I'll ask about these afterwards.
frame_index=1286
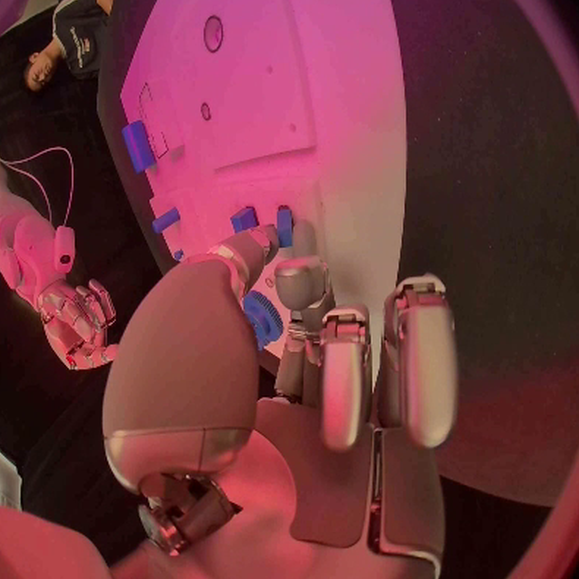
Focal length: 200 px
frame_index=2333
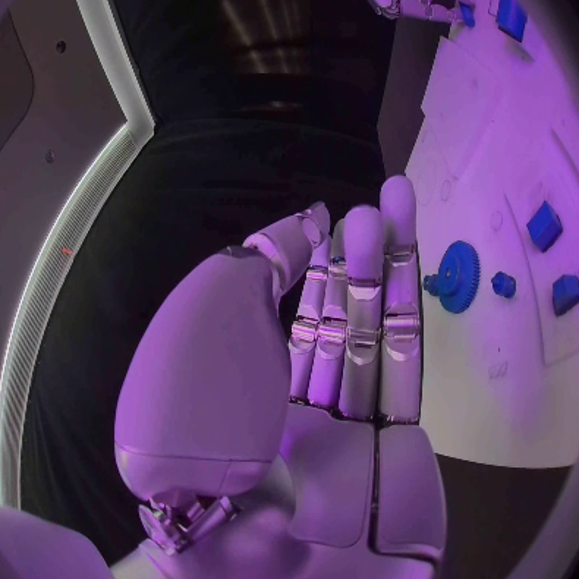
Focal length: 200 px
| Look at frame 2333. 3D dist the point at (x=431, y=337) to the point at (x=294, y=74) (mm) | 1106 |
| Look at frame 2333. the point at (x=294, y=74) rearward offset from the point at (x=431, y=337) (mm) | 574 |
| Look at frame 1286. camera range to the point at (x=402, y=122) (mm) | 77 |
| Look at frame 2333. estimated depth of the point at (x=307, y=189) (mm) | 840 |
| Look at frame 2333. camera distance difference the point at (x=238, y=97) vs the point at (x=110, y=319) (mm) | 274 |
